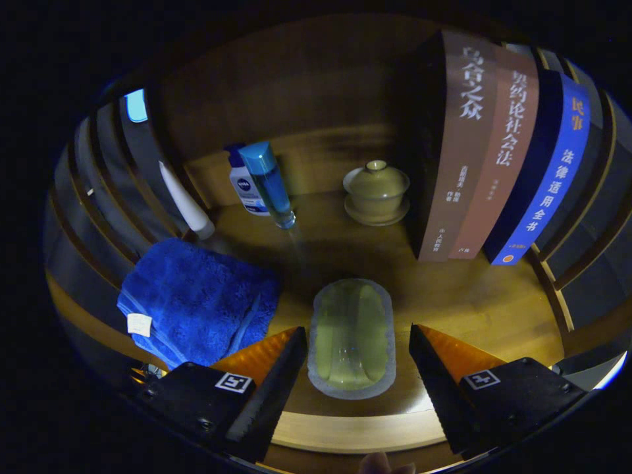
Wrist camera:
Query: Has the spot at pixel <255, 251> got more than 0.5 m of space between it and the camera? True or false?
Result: false
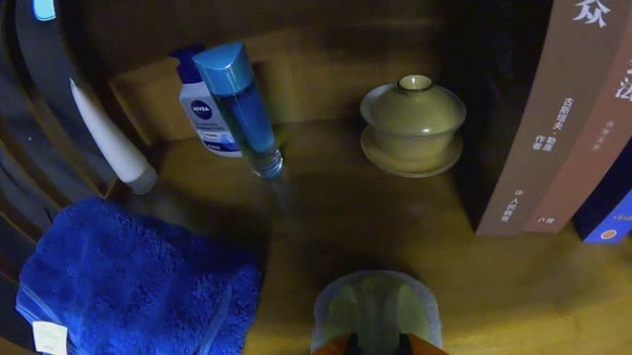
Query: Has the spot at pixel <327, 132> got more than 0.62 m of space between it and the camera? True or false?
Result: false
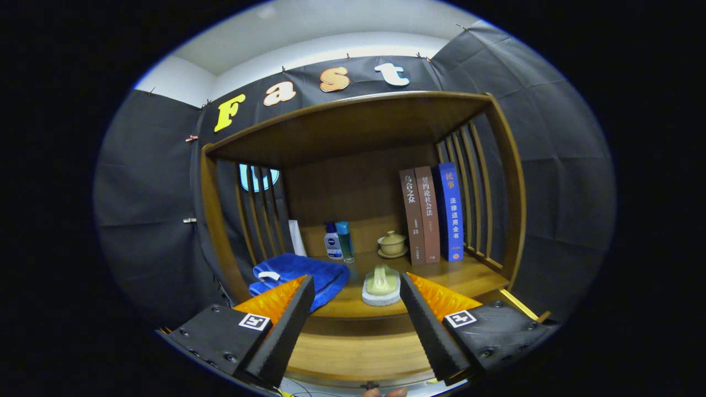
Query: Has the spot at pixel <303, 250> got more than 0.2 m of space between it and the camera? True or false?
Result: true
